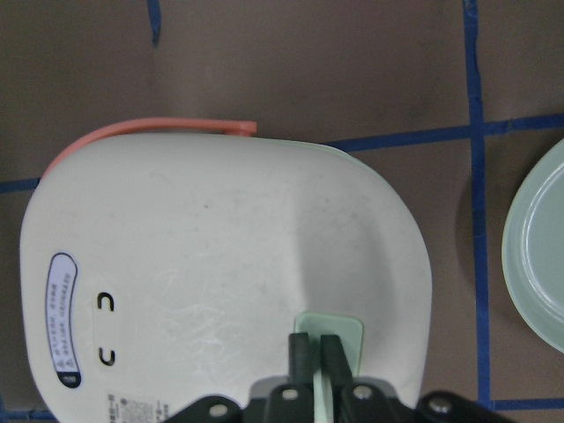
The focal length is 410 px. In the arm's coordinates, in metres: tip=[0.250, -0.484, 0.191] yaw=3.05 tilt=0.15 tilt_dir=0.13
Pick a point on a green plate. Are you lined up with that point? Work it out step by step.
Green plate: at (533, 233)
Spot straight below the gripper: (330, 252)
Offset right in the picture ≈ 0.155 m
Offset up in the picture ≈ 0.020 m
Picture right, in the arm's axes = (cos(yaw), sin(yaw)) = (cos(3.05), sin(3.05)) = (-0.996, 0.091)
Picture up, in the arm's axes = (-sin(yaw), cos(yaw)) = (-0.091, -0.996)
Move = offset right * picture right + offset up * picture up = 0.155 * (-0.996, 0.091) + 0.020 * (-0.091, -0.996) = (-0.156, -0.006) m
Target = tip + move = (0.250, -0.484) + (-0.156, -0.006) = (0.094, -0.490) m
Length of the move = sqrt((-0.156)^2 + (-0.006)^2) = 0.156 m
Lined up (within 0.02 m)? 0.156 >= 0.02, so no
